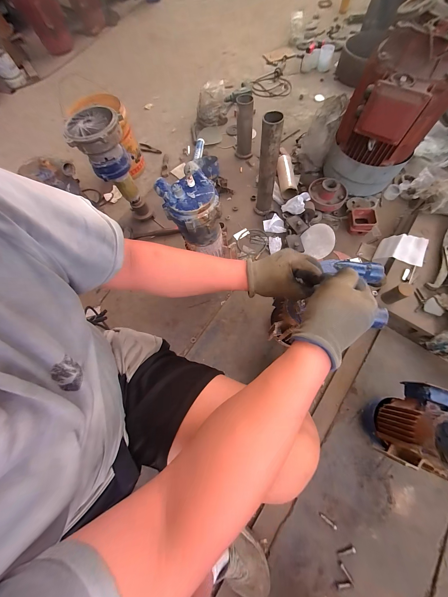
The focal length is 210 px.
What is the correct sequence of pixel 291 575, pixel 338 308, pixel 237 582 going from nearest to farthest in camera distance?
pixel 338 308 < pixel 237 582 < pixel 291 575

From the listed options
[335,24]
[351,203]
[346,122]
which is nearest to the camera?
[346,122]

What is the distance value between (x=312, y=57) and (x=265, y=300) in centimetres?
186.0

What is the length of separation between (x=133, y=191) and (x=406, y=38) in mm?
1129

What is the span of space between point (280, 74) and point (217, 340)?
1970mm

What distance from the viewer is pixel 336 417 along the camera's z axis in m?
0.82

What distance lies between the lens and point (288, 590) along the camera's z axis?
2.385 feet

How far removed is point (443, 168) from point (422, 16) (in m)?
0.87

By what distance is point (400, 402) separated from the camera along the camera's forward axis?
0.68 m

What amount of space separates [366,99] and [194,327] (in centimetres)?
106.4

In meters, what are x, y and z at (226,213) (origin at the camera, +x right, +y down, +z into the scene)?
(0.014, -0.490, 1.178)

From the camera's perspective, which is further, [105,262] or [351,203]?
[351,203]

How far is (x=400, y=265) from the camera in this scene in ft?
2.91

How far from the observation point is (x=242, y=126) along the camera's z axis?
3.600 ft

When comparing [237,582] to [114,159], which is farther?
[114,159]

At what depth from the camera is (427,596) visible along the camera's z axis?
0.68m

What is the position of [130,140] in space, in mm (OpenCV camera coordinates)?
(-520, -885, 1143)

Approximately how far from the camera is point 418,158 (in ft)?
3.83

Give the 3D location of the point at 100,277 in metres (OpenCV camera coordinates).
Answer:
(-0.194, -0.036, 0.338)

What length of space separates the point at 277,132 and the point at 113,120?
1.912 ft

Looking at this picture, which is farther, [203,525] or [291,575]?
[291,575]

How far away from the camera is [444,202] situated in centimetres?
89.7

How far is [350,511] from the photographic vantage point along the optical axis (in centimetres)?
72.7
